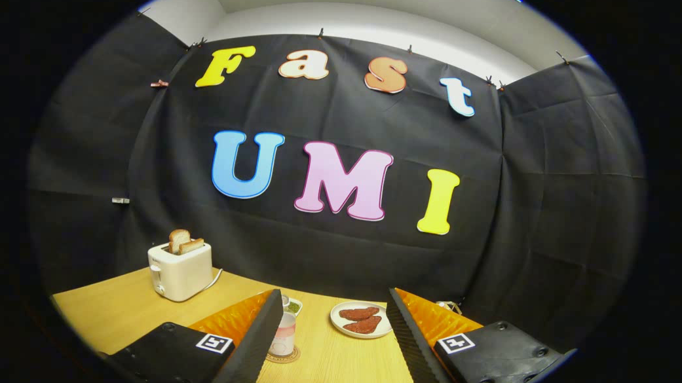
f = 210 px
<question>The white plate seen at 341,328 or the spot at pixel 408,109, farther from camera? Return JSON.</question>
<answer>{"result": "spot at pixel 408,109"}</answer>
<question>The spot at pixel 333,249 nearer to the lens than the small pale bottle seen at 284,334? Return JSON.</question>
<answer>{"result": false}</answer>
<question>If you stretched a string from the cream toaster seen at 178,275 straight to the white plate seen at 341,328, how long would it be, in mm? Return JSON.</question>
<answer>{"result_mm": 455}</answer>
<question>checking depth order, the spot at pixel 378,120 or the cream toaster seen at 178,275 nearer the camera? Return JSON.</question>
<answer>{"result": "cream toaster seen at 178,275"}</answer>
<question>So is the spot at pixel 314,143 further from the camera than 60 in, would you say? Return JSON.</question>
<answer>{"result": false}</answer>
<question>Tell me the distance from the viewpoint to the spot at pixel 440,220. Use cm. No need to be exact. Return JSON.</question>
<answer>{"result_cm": 78}</answer>
